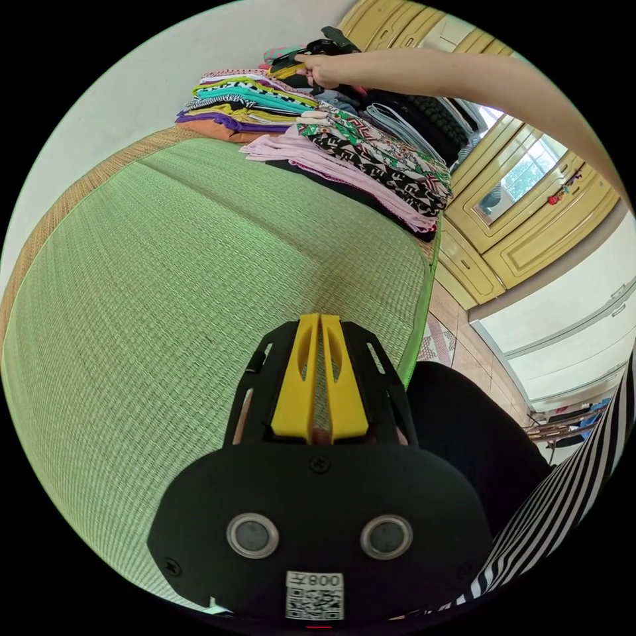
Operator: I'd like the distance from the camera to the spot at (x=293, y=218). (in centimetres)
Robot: 27.1 cm
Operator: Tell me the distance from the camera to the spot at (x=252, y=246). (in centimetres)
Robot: 22.2 cm
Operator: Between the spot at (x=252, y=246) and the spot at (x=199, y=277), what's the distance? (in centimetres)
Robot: 7.9 cm
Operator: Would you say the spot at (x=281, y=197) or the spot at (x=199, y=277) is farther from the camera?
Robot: the spot at (x=281, y=197)
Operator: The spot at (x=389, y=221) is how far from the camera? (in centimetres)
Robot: 35.1 cm
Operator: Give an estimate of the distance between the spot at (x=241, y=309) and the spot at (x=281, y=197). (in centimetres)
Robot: 23.5 cm
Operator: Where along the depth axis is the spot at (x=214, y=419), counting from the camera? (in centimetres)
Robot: 13.0 cm
